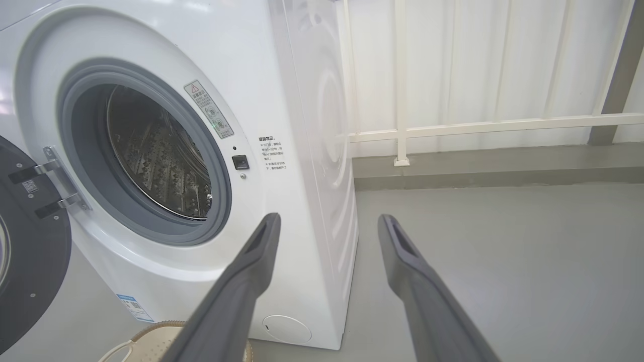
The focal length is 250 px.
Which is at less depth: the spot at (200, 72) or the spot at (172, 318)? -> The spot at (200, 72).
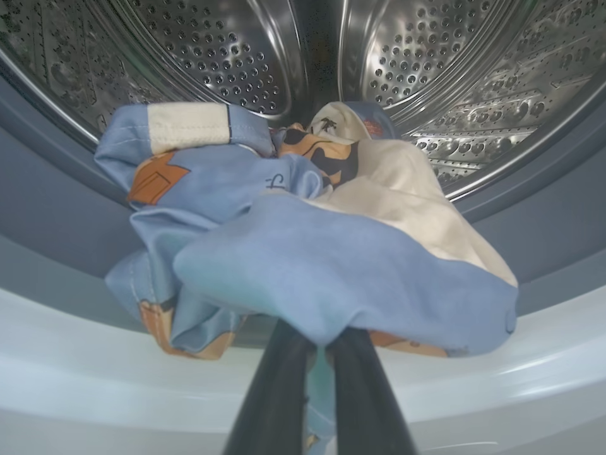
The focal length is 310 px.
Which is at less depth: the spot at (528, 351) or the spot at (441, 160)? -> The spot at (528, 351).
